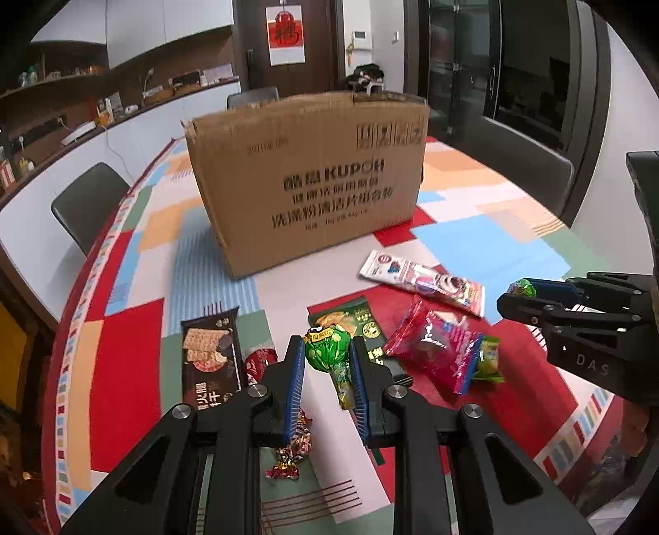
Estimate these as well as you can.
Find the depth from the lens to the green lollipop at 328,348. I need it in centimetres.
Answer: ~11.8 centimeters
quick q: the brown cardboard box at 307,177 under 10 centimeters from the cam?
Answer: nope
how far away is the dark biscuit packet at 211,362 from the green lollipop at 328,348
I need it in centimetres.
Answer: ~11.1 centimeters
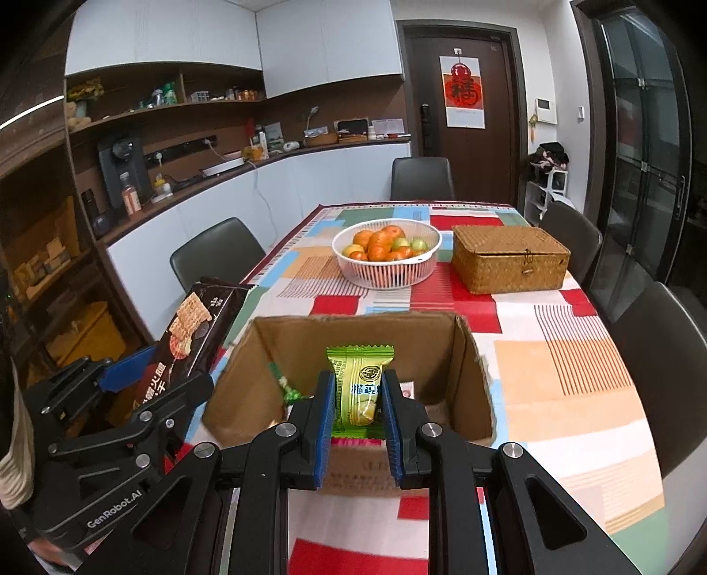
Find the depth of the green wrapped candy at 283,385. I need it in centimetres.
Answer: ~34.7 centimeters
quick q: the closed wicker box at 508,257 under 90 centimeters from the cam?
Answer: yep
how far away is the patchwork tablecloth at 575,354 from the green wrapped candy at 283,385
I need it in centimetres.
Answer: ~47.9 centimeters
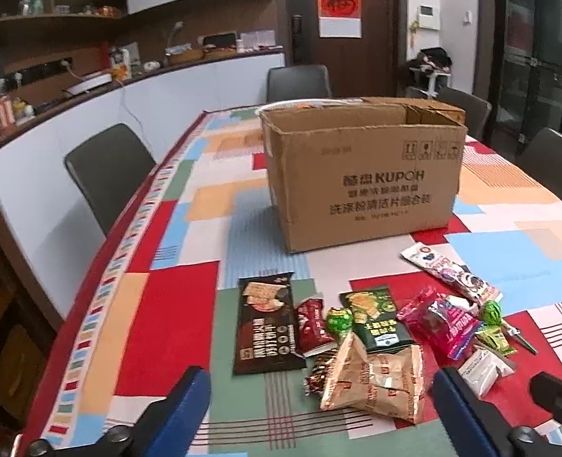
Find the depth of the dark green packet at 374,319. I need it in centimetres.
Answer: ~28.1 centimeters
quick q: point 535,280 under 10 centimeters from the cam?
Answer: nope
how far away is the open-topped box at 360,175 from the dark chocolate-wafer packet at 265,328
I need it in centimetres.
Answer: ~19.5 centimeters
